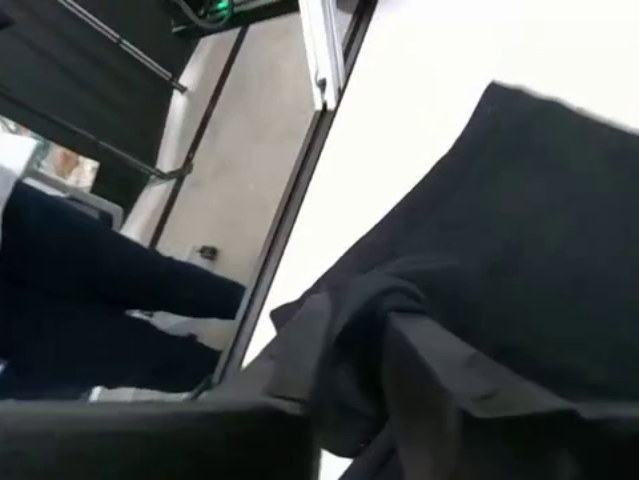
Distance of the spot at <260, 318> from the lens? Answer: approx. 11.7 inches
Need depth of the spot at <501, 350> from the camera. Answer: approx. 7.4 inches
Which is the more faraway one, the spot at <439, 379> or the spot at <555, 39>? Answer: the spot at <555, 39>
Which one's further back, the spot at <553, 227> or the spot at <529, 388>? Answer: the spot at <553, 227>
How long would a straight line from the spot at <260, 318> to the spot at <553, 227> be? Answer: approx. 7.4 inches
Quick check: how far is the spot at <439, 379> from the spot at <501, 350>? Answer: approx. 5.5 inches
What's the z-distance of the spot at <598, 246> from the camera? Answer: approx. 7.4 inches
